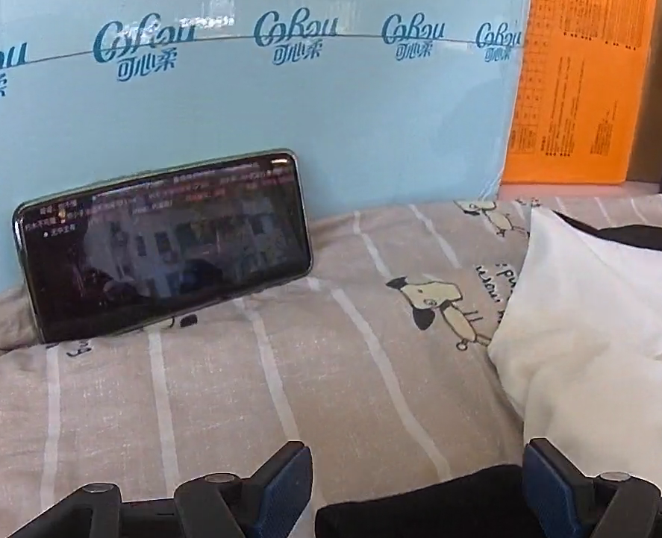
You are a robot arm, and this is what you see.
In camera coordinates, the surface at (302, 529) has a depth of 16.3 centimeters.
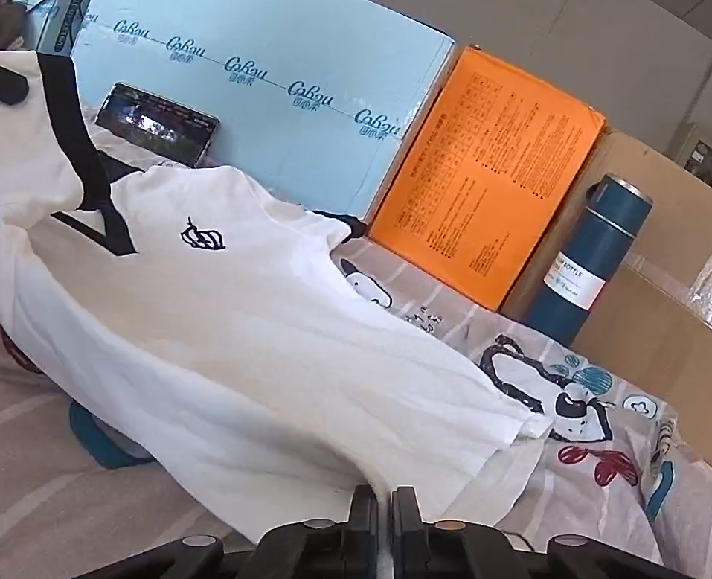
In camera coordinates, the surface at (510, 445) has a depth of 33.0 centimeters.
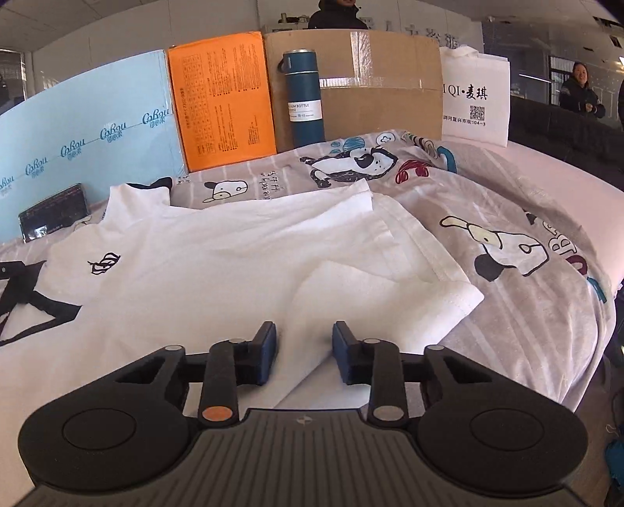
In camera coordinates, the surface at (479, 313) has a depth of 15.0 centimeters.
